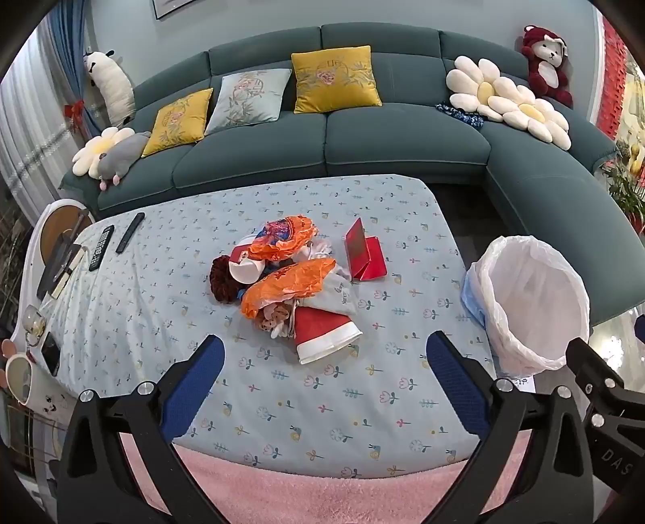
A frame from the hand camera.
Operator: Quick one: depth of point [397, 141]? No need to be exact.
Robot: 0.83 metres.
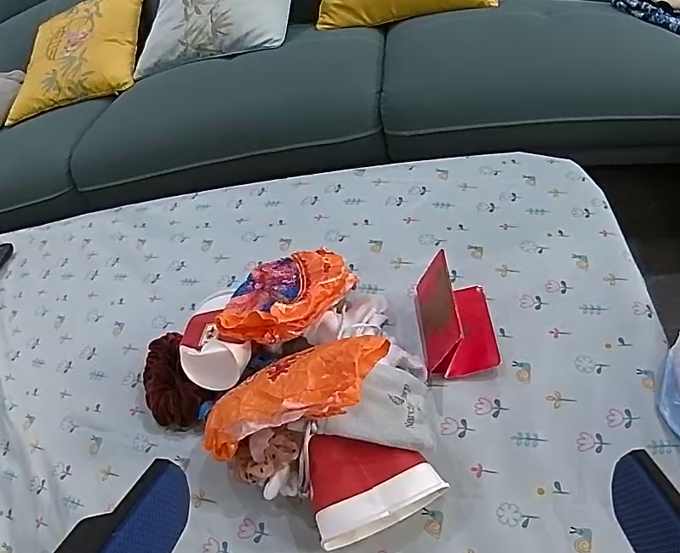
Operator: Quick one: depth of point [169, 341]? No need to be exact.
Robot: 0.44 metres.
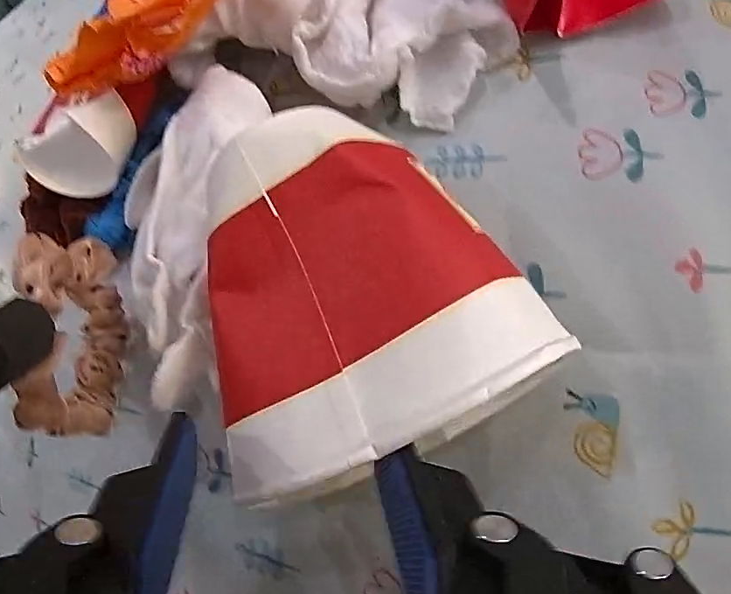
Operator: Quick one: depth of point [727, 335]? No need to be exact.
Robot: 0.11 metres.
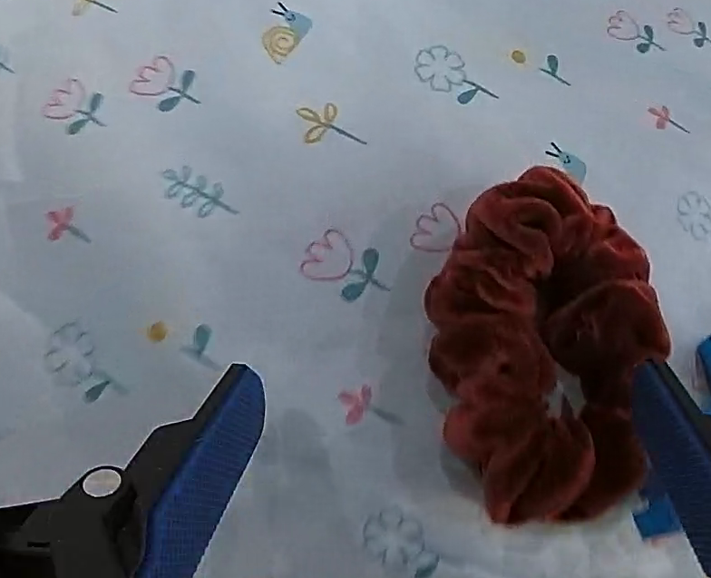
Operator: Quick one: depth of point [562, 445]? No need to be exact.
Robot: 0.12 metres.
